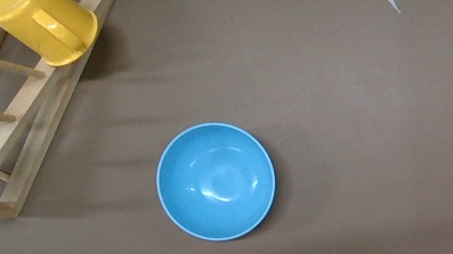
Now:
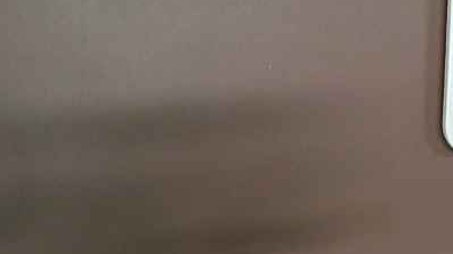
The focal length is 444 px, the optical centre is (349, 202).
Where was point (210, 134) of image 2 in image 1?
[420, 160]
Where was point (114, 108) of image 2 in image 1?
[368, 146]
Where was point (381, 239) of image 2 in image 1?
out of view
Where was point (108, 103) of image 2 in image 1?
[365, 143]
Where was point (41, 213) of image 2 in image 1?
[327, 208]
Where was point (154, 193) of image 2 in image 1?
[387, 197]
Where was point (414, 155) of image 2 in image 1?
out of view
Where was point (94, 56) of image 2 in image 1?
[360, 118]
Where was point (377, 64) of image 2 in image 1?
out of view
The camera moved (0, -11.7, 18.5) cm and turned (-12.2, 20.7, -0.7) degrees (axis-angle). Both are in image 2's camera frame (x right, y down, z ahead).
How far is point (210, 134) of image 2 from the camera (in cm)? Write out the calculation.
Match in image 1: (420, 160)
Lens distortion: small
With the camera's turn undone = (420, 160) rotated by (12.2, -20.7, 0.7) degrees = (258, 59)
Disparity in y = 59 - 134 = -75 px
Pixels from centre = 59 - 202 = -143 px
Depth = (focal length * move down - pixels from centre * move ahead) / disparity = (444 * (-11.7) - (-143) * 18.5) / (-75) = (-5194.8 - (-2645.5)) / (-75) = -2549.3 / (-75) = 34.0 cm
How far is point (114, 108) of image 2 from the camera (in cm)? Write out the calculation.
Match in image 1: (368, 146)
Lens distortion: small
With the camera's turn undone = (368, 146) rotated by (12.2, -20.7, 0.7) degrees = (200, 38)
Disparity in x = 200 - 114 = 86 px
Pixels from centre = 200 - 349 = -149 px
Depth = (focal length * move right - pixels from centre * move ahead) / disparity = (444 * 0 - (-149) * 18.5) / 86 = (0 - (-2756.5)) / 86 = 2756.5 / 86 = 32.1 cm
